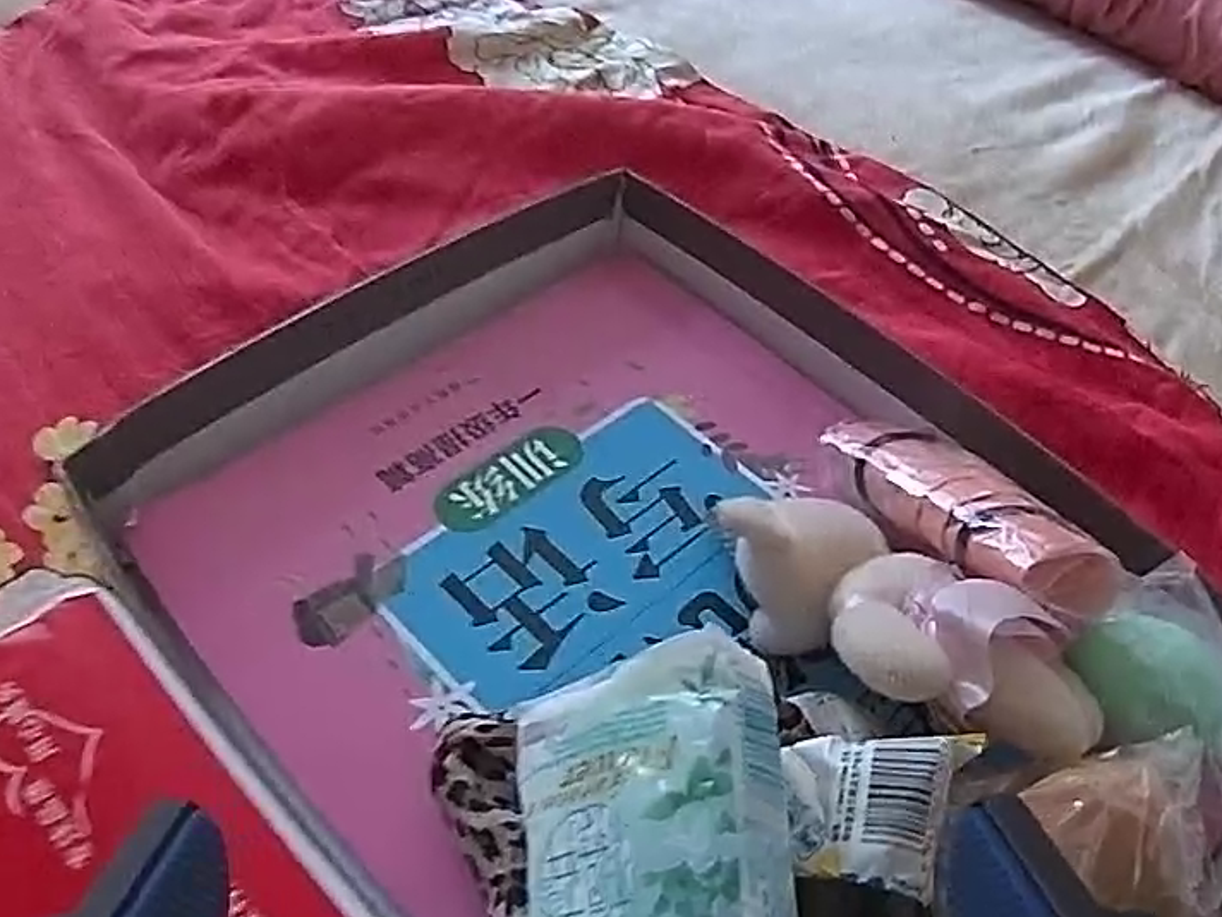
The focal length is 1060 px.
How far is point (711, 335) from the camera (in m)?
0.359
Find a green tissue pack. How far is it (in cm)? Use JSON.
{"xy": [654, 856], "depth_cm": 18.1}
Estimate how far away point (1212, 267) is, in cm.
42.9
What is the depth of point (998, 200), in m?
0.437
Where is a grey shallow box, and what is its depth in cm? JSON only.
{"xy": [364, 325], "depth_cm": 32.9}
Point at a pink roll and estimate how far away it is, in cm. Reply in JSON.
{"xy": [967, 500], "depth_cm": 25.6}
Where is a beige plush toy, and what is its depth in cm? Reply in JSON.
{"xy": [864, 595], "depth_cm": 24.5}
